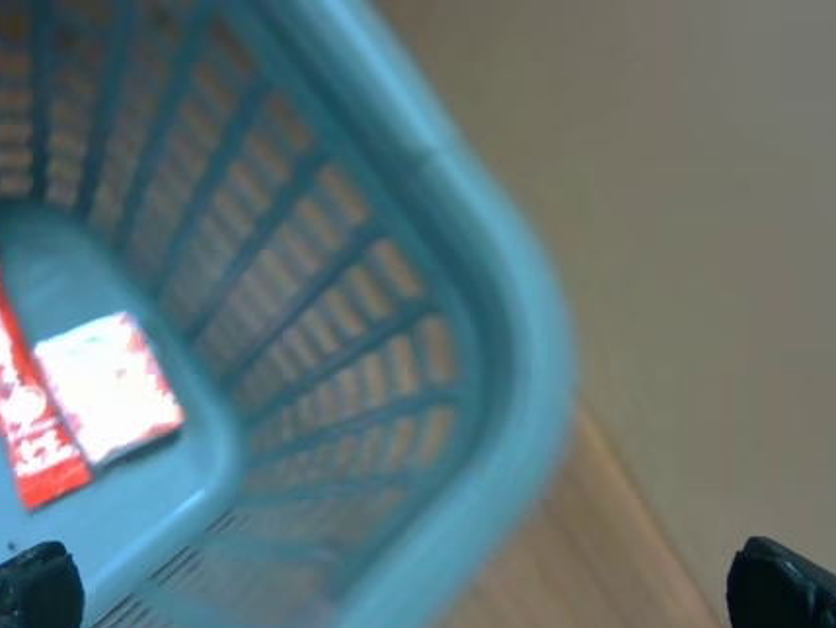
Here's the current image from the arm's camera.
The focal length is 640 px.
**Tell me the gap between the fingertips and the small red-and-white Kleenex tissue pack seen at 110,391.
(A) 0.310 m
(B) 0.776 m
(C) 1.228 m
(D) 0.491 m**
(A)

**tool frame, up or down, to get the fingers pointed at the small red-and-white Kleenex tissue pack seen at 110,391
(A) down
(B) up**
(A)

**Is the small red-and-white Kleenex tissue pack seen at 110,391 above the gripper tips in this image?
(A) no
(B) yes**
(B)

